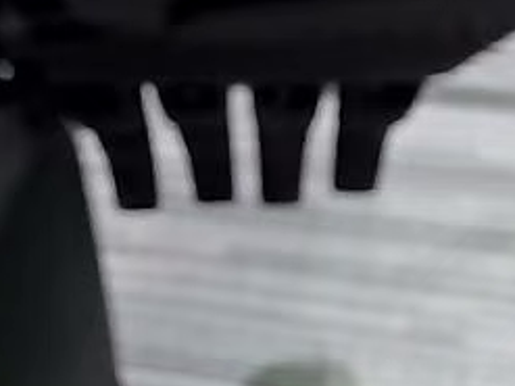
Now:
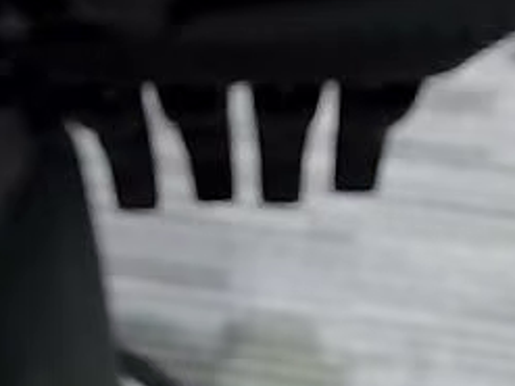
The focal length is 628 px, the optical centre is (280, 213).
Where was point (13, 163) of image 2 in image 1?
on the gripper
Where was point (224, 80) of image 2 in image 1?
on the gripper
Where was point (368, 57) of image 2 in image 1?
on the gripper
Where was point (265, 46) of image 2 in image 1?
on the gripper
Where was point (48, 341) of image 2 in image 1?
on the gripper
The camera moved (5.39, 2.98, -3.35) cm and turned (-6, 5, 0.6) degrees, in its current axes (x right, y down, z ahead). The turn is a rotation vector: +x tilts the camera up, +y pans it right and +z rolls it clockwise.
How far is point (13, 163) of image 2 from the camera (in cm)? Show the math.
Match in image 1: it moves with the camera, so can't triangulate
Depth by eye ≈ 5.3 cm
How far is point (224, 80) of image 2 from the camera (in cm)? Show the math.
Match in image 1: it moves with the camera, so can't triangulate
Depth by eye ≈ 6.4 cm
